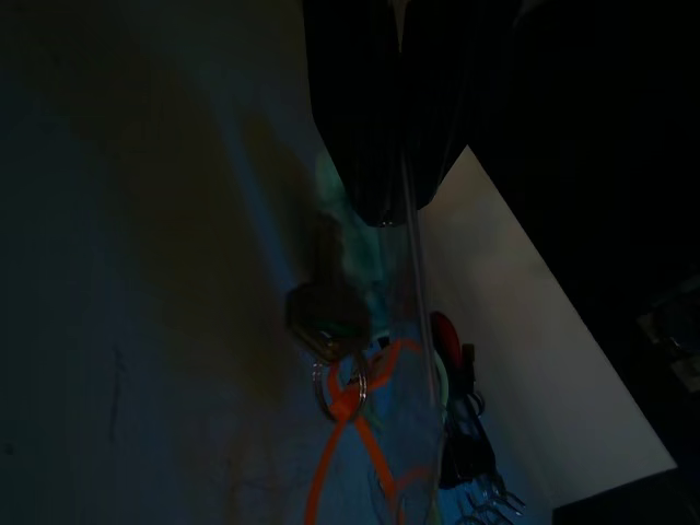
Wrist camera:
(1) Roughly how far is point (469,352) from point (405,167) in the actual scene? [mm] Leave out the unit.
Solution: 279
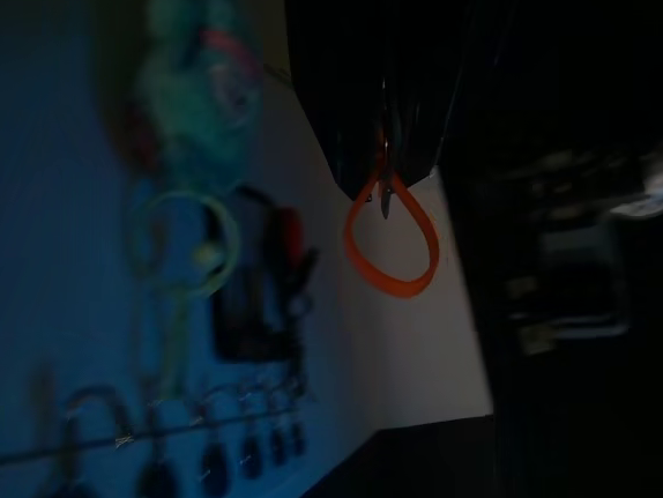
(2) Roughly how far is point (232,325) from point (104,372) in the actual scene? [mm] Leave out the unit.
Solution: 89
